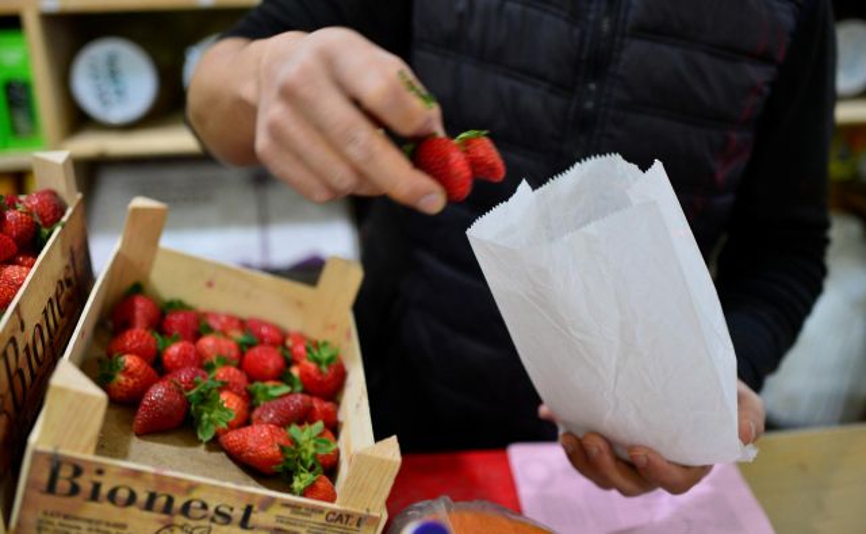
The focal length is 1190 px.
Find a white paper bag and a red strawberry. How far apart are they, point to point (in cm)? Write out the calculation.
White paper bag: at (616, 310), depth ~ 78.2 cm
Red strawberry: at (257, 446), depth ~ 80.7 cm
Offset across the image ~ 25.6 cm
Depth offset = 80.7 - 78.2 = 2.5 cm
Total distance = sqrt(offset across the image**2 + depth offset**2) = sqrt(25.6**2 + 2.5**2) = 25.7 cm
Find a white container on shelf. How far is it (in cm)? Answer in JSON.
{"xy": [114, 81], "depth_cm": 162.5}
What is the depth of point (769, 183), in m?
1.093
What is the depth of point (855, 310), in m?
1.758
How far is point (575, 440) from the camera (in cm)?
92.3
